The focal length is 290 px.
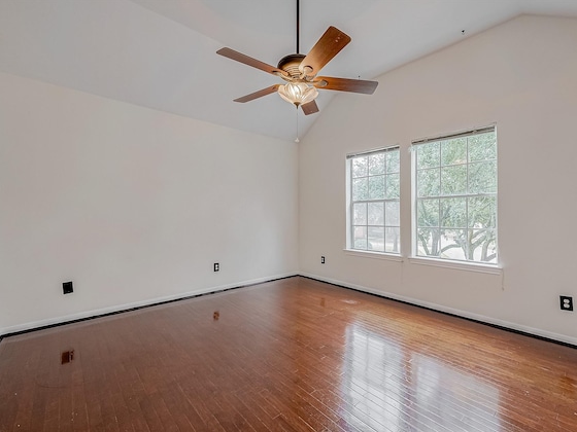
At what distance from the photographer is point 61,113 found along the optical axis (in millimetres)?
3261

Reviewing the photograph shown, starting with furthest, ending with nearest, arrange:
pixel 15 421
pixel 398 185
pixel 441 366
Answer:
pixel 398 185
pixel 441 366
pixel 15 421

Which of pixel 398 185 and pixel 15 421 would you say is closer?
pixel 15 421

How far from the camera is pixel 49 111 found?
3.20m

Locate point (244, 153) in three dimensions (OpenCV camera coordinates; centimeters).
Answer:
(-70, -102, 475)

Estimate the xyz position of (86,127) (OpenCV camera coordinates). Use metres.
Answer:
(-2.28, -1.01, 3.40)

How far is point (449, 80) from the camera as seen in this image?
3.26 m

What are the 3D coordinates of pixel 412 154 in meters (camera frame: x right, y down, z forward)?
(1.63, -0.80, 3.65)

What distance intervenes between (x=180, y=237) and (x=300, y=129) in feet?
8.84

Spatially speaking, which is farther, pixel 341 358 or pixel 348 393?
pixel 341 358

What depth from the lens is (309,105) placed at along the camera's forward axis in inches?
105

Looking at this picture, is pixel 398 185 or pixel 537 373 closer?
pixel 537 373

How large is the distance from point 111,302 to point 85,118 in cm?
217

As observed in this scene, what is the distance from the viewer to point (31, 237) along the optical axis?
3126mm

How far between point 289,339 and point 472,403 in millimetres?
1534

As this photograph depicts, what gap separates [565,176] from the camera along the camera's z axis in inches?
97.2

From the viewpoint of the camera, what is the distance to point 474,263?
3.08 m

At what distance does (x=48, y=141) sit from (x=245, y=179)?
2.42 metres

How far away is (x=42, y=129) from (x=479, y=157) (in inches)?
186

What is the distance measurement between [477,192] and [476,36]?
1.71 m

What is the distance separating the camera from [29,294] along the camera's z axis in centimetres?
313

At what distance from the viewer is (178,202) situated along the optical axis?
408cm

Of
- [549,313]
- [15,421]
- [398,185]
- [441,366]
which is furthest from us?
[398,185]
